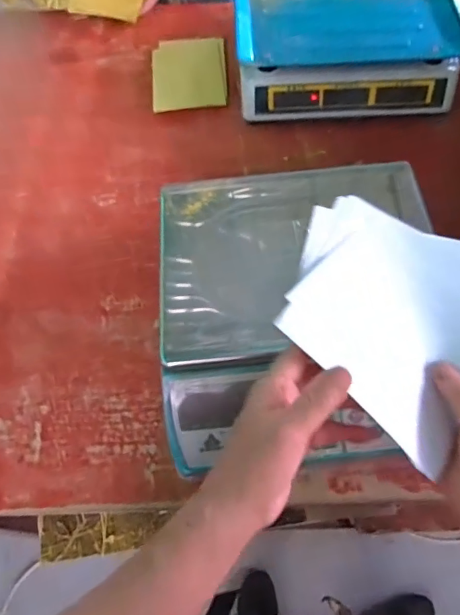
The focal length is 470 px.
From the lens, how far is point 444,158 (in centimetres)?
68.1

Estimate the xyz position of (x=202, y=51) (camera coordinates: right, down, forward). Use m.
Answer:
(-0.046, -0.438, 0.794)

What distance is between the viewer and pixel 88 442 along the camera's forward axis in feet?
1.70

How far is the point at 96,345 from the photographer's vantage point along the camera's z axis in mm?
572

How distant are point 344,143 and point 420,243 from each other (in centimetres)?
37.9

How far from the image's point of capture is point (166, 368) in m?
0.45

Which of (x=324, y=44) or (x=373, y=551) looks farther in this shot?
(x=373, y=551)

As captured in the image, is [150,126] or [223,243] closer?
[223,243]

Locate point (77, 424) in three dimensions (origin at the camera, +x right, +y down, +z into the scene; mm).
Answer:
(-168, 129, 529)

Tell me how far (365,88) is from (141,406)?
21.08 inches

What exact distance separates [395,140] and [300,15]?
242mm

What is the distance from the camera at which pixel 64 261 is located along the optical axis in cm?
62.8

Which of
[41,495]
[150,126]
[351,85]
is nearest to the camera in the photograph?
[41,495]

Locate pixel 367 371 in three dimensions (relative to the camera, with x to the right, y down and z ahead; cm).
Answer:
(10.2, 4.8, 34.5)

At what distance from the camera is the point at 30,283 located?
61.5cm

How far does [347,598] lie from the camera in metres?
1.20

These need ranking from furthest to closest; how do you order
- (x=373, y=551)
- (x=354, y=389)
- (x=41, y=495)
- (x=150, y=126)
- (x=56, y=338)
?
(x=373, y=551) → (x=150, y=126) → (x=56, y=338) → (x=41, y=495) → (x=354, y=389)

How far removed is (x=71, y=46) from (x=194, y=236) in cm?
58.1

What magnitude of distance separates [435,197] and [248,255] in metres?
0.36

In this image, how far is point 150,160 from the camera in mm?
711

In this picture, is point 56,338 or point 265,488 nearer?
point 265,488

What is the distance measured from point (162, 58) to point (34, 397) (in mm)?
588

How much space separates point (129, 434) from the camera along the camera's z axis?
51.8 centimetres
